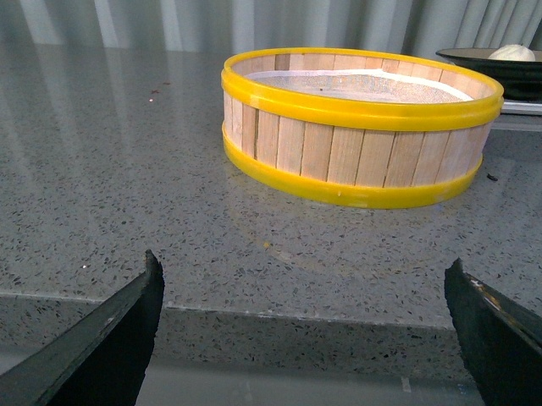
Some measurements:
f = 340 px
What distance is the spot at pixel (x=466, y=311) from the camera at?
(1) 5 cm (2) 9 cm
2

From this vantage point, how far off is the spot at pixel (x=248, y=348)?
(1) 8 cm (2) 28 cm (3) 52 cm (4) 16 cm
4

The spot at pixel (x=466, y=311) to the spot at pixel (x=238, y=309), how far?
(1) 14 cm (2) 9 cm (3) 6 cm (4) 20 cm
2

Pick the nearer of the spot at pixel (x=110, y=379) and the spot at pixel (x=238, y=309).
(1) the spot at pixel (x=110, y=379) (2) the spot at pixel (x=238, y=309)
1

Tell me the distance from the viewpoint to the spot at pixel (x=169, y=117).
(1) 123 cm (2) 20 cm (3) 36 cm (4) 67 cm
3

